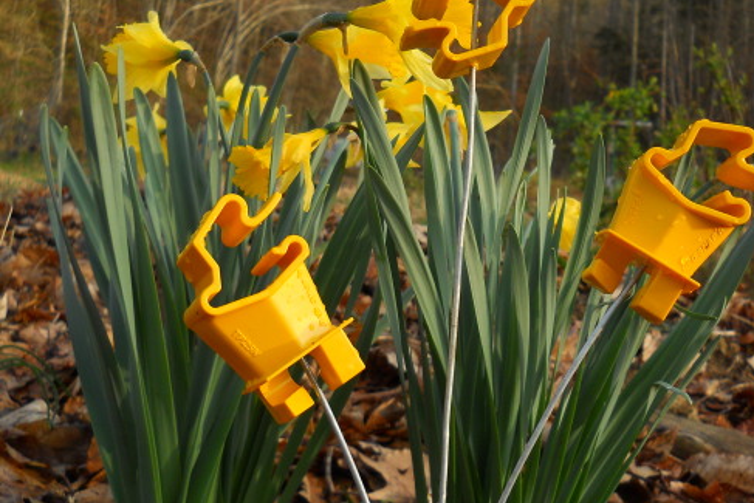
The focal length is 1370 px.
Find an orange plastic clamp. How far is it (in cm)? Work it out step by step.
Position in the image: (265, 313)
Opposite edges: (206, 214), (311, 406)
Apparent size = sqrt((311 - 206)**2 + (406 - 214)**2) = 219 px
Actual size ~ 11.5 cm
Depth = focal length * actual size / apparent size = 1370 * 11.5 / 219 = 71.9 cm
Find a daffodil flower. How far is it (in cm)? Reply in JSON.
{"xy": [389, 30], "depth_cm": 85.1}
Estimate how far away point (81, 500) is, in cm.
109.4
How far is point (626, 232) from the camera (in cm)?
74.4
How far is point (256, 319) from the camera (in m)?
0.70
